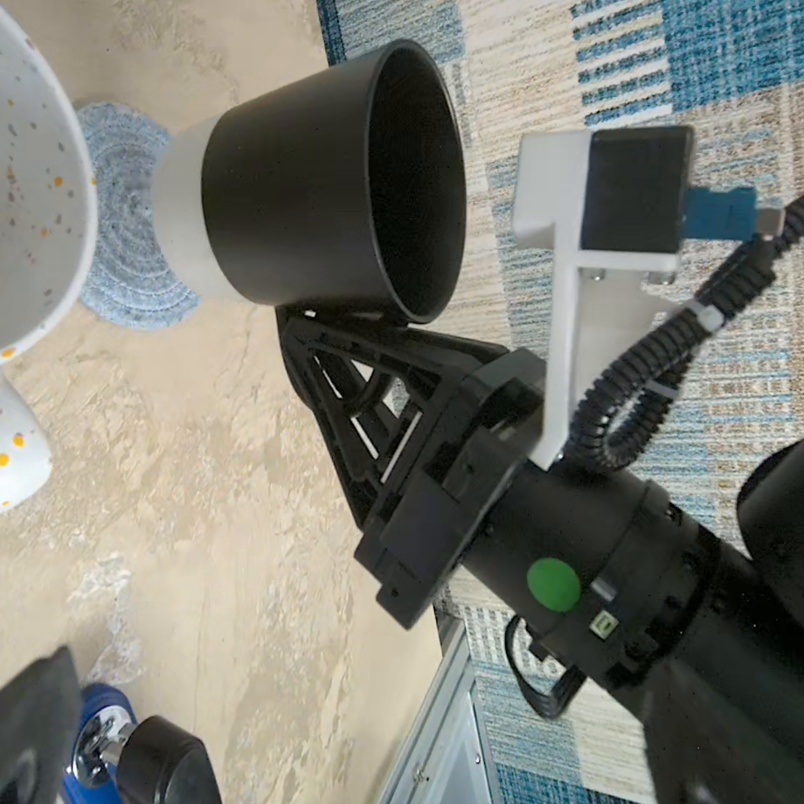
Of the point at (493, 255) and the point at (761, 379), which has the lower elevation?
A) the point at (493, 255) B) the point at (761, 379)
A) the point at (493, 255)
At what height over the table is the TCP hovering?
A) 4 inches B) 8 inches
B) 8 inches
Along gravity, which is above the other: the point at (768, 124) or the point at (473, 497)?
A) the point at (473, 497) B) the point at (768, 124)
B) the point at (768, 124)
